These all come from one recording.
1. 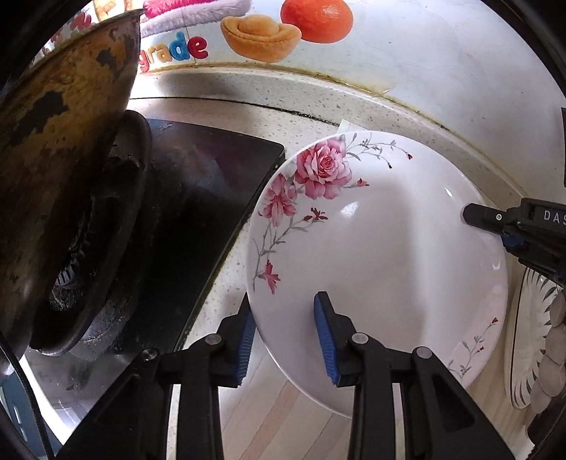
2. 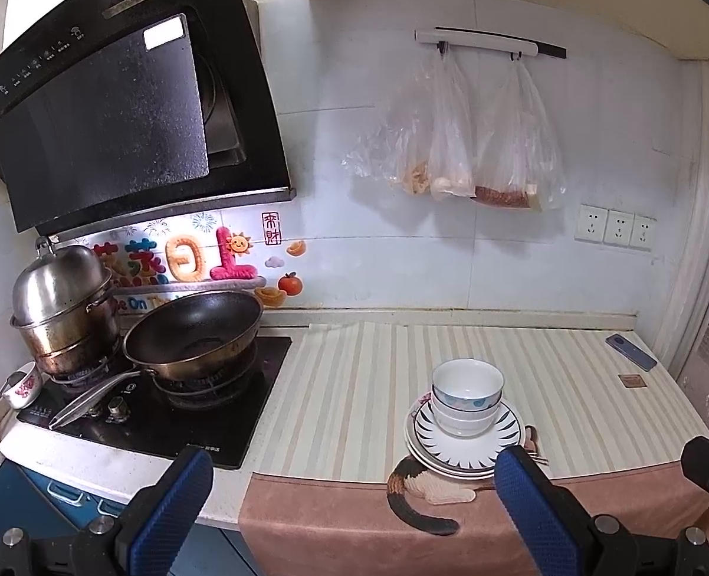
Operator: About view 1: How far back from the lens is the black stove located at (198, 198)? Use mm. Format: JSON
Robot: {"answer_mm": 160}
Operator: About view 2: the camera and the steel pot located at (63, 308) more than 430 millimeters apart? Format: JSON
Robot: {"answer": true}
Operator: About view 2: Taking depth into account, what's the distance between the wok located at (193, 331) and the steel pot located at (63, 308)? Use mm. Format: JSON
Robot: {"answer_mm": 320}
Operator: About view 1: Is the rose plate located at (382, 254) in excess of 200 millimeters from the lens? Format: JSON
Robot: {"answer": false}
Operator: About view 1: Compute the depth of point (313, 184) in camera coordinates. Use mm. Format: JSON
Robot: {"answer_mm": 144}
